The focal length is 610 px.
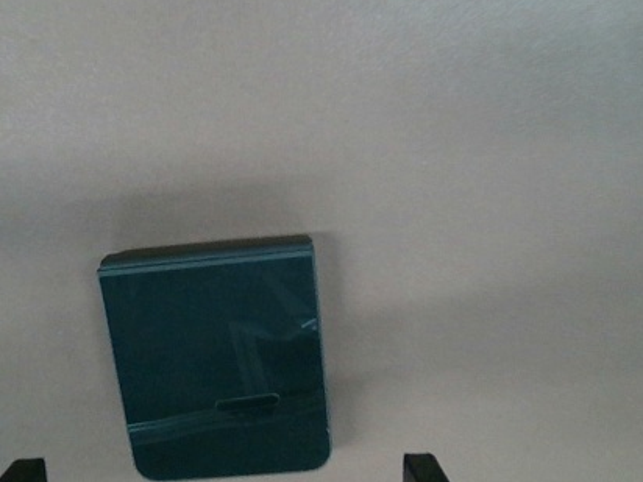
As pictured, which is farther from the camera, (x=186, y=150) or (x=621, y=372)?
(x=621, y=372)

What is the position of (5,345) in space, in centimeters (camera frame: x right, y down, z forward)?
(-11.6, 3.9, 21.2)

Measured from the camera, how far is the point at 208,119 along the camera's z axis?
197mm

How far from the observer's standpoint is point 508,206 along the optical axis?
209mm

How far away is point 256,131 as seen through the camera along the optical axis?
19.9 cm

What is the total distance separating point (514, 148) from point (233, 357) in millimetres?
115

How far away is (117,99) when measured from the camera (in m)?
0.193

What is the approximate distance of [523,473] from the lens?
0.235 meters

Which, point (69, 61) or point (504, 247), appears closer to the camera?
point (69, 61)

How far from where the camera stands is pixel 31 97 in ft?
0.628

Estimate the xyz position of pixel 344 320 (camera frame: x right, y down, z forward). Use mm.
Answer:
(8, 28, 217)

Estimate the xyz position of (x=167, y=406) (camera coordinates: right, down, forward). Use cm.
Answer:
(-5.3, 5.7, 20.2)

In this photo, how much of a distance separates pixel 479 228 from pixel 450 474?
97mm

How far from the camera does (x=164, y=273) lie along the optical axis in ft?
0.624

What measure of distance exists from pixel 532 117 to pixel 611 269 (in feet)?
0.198

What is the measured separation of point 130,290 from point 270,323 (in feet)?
0.154

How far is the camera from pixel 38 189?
0.199 meters

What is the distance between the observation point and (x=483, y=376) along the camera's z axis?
0.737 feet

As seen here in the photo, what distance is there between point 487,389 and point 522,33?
0.404 ft

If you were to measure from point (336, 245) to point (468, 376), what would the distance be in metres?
0.070

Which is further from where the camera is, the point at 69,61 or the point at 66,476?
the point at 66,476
